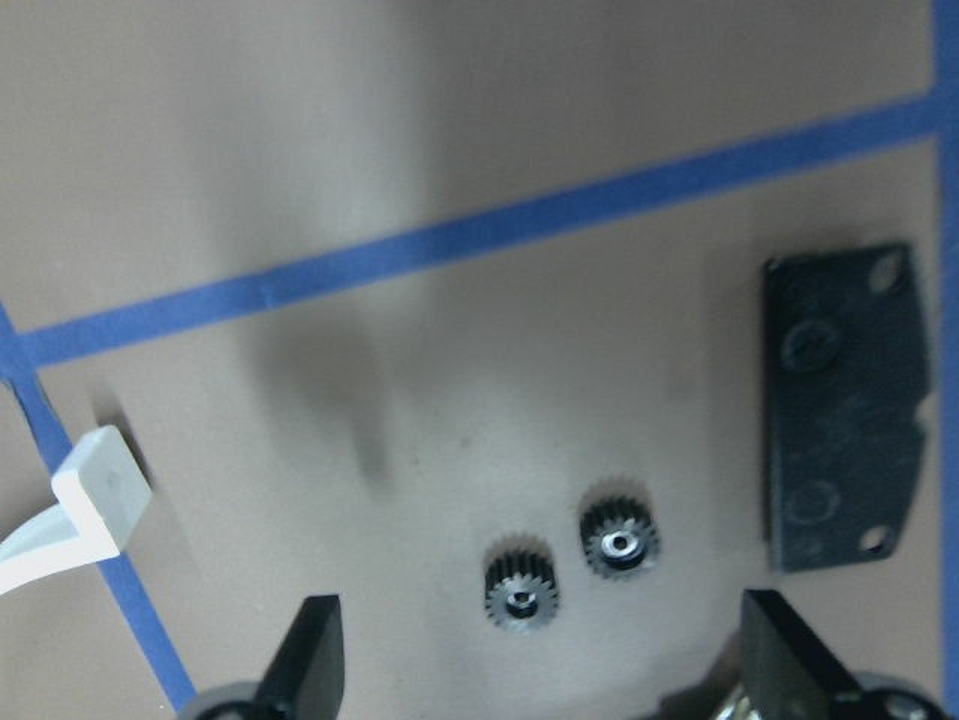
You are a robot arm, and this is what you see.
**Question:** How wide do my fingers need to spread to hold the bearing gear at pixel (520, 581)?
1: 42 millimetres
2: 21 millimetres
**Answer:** 2

